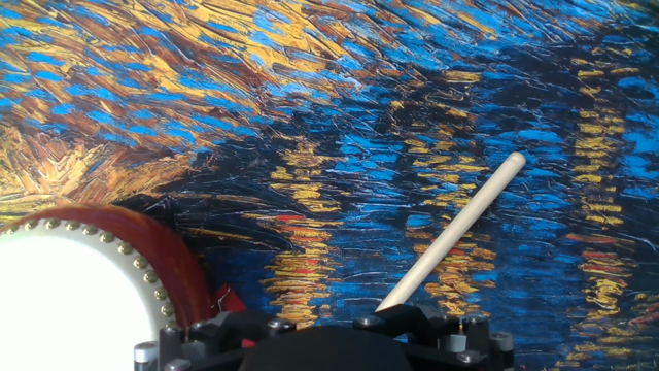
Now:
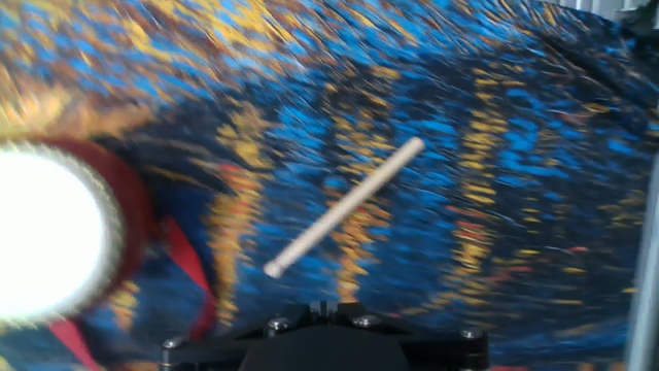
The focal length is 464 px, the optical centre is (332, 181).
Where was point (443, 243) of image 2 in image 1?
[568, 282]
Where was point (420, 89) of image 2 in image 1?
[509, 91]
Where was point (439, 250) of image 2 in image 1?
[564, 292]
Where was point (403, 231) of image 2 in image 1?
[513, 272]
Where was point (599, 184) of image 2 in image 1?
out of view
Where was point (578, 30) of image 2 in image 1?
out of view
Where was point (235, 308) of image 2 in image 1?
out of view
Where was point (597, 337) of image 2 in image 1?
out of view
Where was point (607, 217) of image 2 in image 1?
out of view
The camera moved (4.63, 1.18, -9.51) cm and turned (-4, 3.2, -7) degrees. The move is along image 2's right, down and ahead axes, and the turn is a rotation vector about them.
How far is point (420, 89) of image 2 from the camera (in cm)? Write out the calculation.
Match in image 1: (509, 91)
Lens distortion: small
Without the rotation = (509, 91) rotated by (4, -3.2, 7) degrees = (494, 80)
Disparity in x = 494 − 420 = 74 px
Pixels from centre = 494 − 332 = 162 px
Depth = (focal length × move right − pixels from centre × move ahead) ÷ disparity = (464 × 4.63 − 162 × (-9.51)) ÷ 74 = (2148.32 − (-1540.62)) ÷ 74 = 3688.94 ÷ 74 = 49.9 cm
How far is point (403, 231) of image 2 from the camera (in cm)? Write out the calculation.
Match in image 1: (513, 272)
Lens distortion: small
Without the rotation = (513, 272) rotated by (4, -3.2, 7) degrees = (472, 256)
Disparity in x = 472 − 403 = 69 px
Pixels from centre = 472 − 332 = 140 px
Depth = (focal length × move right − pixels from centre × move ahead) ÷ disparity = (464 × 4.63 − 140 × (-9.51)) ÷ 69 = (2148.32 − (-1331.4)) ÷ 69 = 3479.72 ÷ 69 = 50.4 cm
